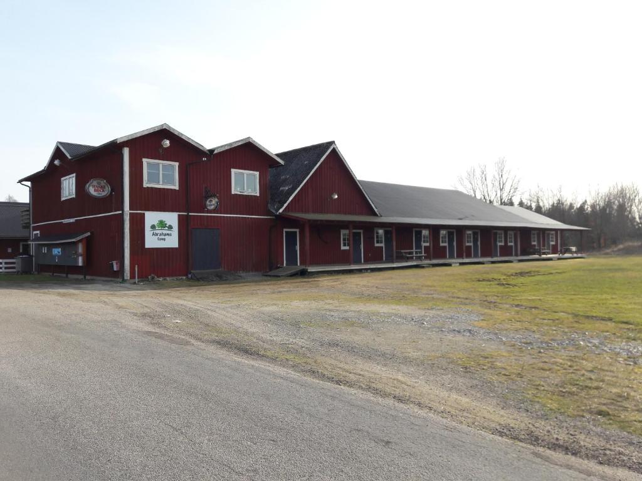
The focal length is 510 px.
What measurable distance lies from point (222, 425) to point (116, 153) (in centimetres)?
1978

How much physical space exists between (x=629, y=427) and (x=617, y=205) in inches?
3312

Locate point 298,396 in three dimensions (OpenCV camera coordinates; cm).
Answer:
(-25, 176, 569)

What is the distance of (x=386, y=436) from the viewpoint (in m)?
4.58

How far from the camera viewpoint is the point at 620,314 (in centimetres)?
1208

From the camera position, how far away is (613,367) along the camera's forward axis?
7250 mm

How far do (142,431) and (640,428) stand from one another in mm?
4808

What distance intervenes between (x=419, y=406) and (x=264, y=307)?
811cm

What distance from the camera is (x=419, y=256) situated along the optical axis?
3338 cm

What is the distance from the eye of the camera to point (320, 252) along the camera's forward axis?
28.8m

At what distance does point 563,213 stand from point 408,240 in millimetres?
53786

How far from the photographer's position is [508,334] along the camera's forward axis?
9727 millimetres

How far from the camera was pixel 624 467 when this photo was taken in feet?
13.7

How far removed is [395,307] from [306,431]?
8.88 m

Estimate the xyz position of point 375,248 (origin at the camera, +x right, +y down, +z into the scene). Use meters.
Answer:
(3.47, 0.54, 32.03)

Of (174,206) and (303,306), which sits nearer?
(303,306)

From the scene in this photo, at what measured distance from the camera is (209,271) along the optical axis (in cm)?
2372

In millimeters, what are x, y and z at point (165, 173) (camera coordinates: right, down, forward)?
(-7026, -3039, 22812)

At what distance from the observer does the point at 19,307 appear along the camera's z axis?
13.0 m

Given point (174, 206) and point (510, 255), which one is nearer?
point (174, 206)

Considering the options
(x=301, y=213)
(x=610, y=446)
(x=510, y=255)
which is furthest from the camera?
(x=510, y=255)

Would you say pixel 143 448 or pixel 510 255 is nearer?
pixel 143 448

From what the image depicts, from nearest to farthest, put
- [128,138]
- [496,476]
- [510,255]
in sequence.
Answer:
1. [496,476]
2. [128,138]
3. [510,255]
